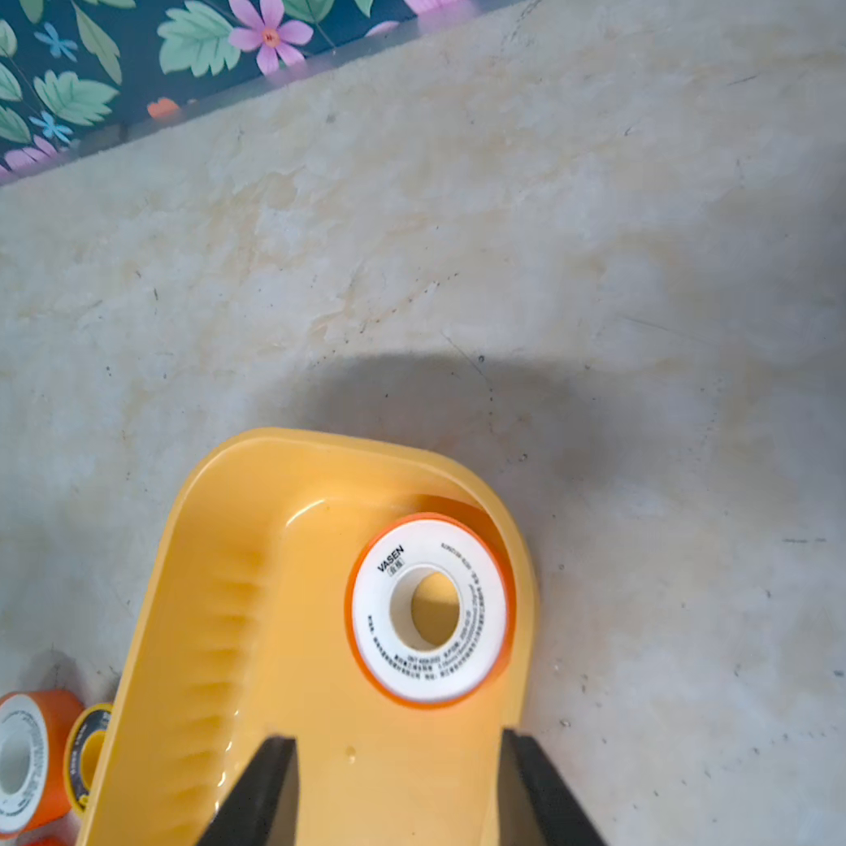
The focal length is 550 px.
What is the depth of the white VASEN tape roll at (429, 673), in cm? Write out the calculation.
Physical size ≈ 6.6 cm
Edge pixels: (377, 538), (478, 686)
Apparent size = √((478 - 377)² + (686 - 538)²) = 179 px
Depth = focal length × physical size / apparent size = 550 × 6.6 / 179 = 20.3 cm
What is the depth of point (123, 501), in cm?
35.3
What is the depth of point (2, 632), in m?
0.380
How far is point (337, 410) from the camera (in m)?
0.292
